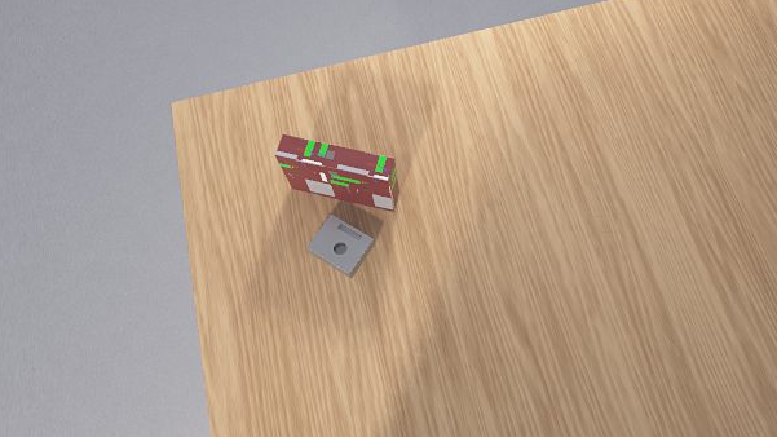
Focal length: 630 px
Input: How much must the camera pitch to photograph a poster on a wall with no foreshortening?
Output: 68 deg
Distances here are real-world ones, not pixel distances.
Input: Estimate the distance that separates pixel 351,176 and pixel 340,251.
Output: 11.3 centimeters
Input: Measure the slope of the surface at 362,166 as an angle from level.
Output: 1 deg
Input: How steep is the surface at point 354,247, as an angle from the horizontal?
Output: 1 deg
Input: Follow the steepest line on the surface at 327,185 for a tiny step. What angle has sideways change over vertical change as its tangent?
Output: 0 deg
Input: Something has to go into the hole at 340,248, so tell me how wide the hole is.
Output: 1.8 centimeters
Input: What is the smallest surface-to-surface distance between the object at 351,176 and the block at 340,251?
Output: 3.1 centimeters
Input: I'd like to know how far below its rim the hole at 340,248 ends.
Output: 1.4 centimeters
